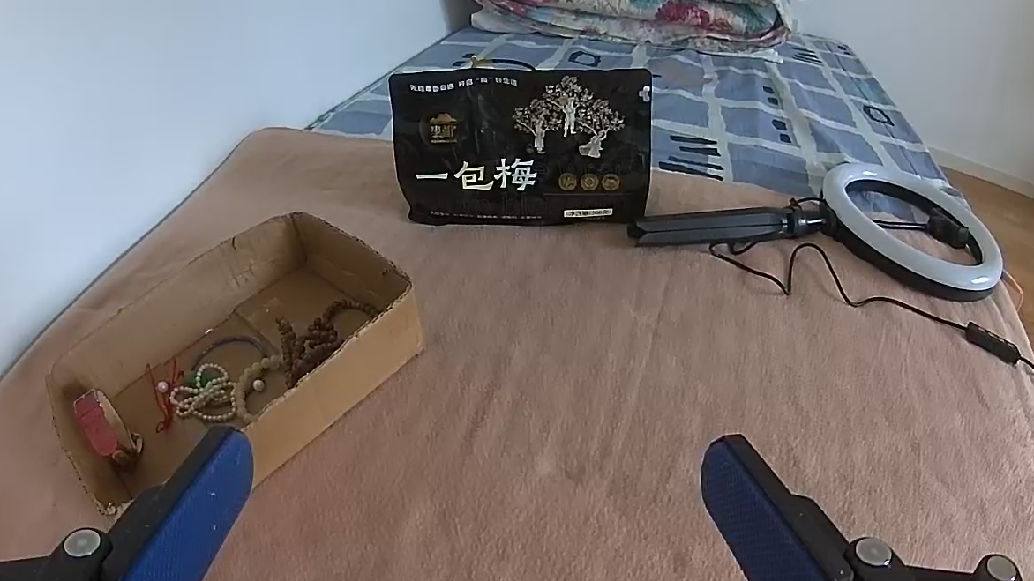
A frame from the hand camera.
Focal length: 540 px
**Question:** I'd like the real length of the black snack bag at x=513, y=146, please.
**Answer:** 9.2 in

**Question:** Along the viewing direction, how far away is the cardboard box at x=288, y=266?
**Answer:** 18.4 in

